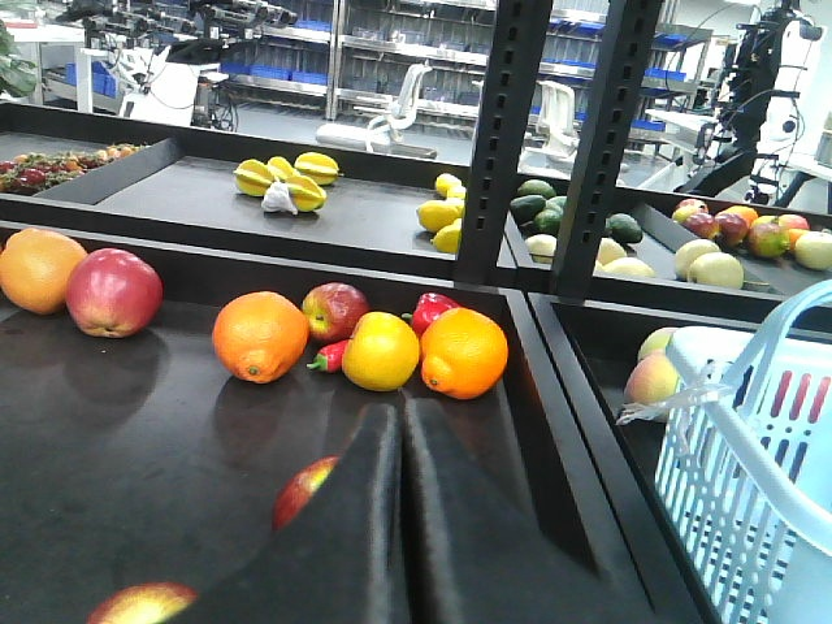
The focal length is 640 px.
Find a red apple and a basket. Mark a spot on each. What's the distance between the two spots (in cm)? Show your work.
Red apple: pixel (113, 289), depth ~ 67.8 cm
Basket: pixel (744, 484), depth ~ 41.2 cm
Difference across the image ~ 53.2 cm
Depth difference = 67.8 - 41.2 = 26.6 cm
Straight-line distance = sqrt(difference across the image**2 + depth difference**2) = sqrt(53.2**2 + 26.6**2) = 59.5 cm
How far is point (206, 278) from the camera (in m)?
0.814
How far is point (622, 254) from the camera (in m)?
1.040
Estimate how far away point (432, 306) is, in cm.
74.7
